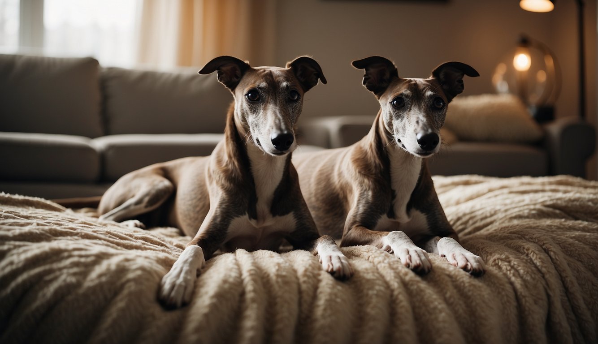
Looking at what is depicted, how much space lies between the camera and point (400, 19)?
5754 millimetres

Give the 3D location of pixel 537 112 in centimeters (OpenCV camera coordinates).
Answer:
(246, -62, 473)

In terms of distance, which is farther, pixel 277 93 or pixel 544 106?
pixel 544 106

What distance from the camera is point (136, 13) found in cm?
503

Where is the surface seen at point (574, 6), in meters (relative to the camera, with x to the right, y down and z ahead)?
(3.31, -1.99, 5.51)

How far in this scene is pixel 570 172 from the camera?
386cm

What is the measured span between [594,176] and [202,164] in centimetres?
543

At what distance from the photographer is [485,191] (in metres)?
2.41

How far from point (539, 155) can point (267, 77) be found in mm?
3138

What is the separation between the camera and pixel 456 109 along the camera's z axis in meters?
4.42

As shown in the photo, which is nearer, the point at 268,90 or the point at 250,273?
the point at 250,273

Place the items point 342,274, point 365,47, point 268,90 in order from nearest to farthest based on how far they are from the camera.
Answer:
1. point 342,274
2. point 268,90
3. point 365,47

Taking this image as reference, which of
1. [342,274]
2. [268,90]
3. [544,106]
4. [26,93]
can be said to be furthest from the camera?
[544,106]

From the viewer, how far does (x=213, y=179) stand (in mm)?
1836

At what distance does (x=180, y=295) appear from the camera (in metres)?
1.12

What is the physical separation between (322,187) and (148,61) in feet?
12.3

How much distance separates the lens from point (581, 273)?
1479mm

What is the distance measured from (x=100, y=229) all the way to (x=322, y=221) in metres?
0.94

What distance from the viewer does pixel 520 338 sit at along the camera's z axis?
4.18 ft

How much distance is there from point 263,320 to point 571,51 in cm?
599

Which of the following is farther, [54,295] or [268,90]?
[268,90]

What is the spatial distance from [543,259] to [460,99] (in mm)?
3362

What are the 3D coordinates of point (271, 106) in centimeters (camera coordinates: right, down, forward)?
(-10, -23, 163)
